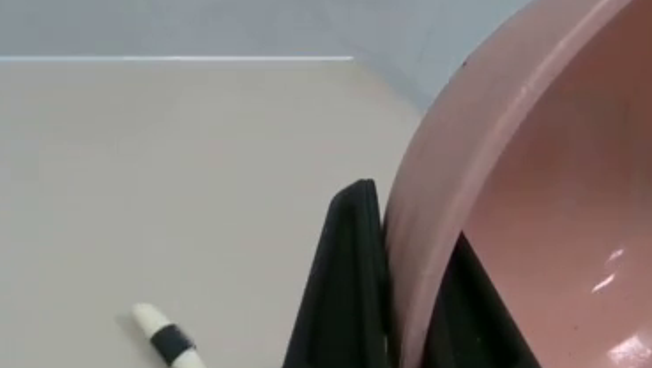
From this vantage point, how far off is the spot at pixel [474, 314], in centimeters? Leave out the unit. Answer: 8.6
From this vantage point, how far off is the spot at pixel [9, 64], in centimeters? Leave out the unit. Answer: 67.0
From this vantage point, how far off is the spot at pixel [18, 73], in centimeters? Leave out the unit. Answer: 66.3
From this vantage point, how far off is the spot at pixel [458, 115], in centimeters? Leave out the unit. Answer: 9.2
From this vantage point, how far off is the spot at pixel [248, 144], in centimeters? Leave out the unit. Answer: 69.1
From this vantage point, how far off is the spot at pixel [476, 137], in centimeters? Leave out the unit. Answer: 8.1
